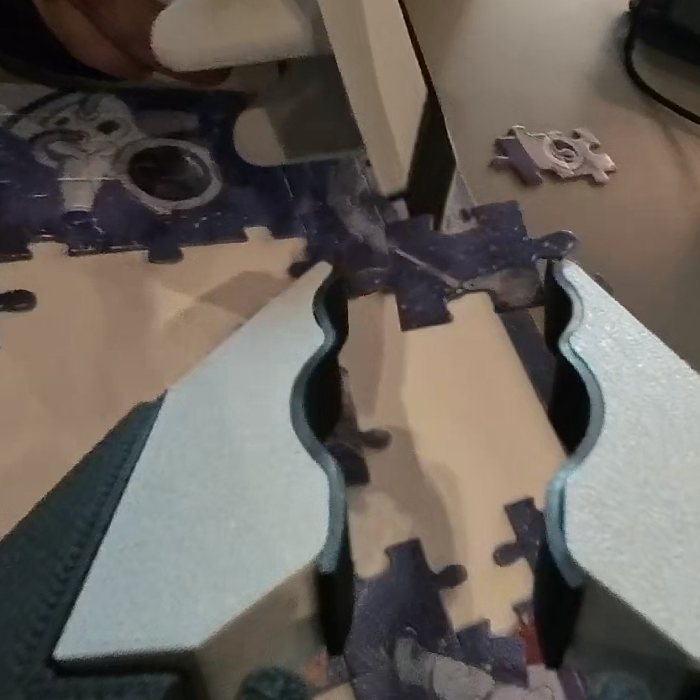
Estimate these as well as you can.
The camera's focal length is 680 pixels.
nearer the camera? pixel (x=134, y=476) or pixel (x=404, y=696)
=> pixel (x=134, y=476)
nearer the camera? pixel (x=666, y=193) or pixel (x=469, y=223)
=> pixel (x=469, y=223)
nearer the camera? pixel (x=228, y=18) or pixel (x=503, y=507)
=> pixel (x=228, y=18)
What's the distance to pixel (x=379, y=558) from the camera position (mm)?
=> about 190 millimeters
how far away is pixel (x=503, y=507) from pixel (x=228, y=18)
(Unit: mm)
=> about 155 millimeters
